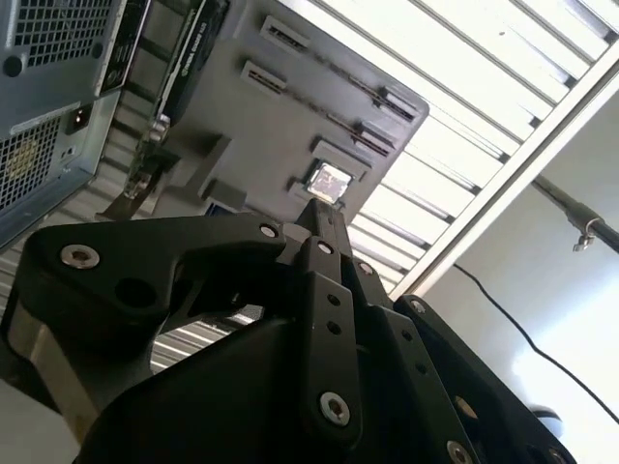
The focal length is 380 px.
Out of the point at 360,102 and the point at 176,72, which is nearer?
the point at 176,72

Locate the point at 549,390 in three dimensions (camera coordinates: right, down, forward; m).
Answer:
(0.987, 0.650, 1.549)

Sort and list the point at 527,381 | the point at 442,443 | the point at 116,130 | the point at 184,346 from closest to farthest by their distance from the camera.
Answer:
the point at 442,443 < the point at 116,130 < the point at 184,346 < the point at 527,381

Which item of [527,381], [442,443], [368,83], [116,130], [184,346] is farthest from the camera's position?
[527,381]

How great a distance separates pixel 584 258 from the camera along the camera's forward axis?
105.8cm

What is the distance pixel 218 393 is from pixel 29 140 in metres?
0.276

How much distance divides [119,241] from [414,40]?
309 mm

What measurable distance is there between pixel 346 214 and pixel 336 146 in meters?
0.073

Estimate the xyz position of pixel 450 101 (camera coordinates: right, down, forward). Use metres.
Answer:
(0.125, -0.115, 0.338)

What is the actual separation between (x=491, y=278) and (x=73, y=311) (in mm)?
1191

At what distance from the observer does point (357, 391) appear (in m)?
0.068

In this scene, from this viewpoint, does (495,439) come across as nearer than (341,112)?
Yes

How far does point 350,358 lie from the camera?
75 millimetres

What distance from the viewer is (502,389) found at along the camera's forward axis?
91 mm

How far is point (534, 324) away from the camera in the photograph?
3.953 feet

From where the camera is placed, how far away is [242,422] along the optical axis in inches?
2.40

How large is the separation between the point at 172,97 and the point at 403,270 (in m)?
0.300

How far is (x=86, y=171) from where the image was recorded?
14.17 inches

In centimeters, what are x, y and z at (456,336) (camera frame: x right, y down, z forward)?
(4.2, 3.0, 10.7)

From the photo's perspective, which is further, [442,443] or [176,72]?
[176,72]

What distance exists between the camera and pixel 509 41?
31.2 cm

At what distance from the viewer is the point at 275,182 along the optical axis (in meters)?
0.371

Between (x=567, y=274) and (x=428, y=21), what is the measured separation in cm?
105.5
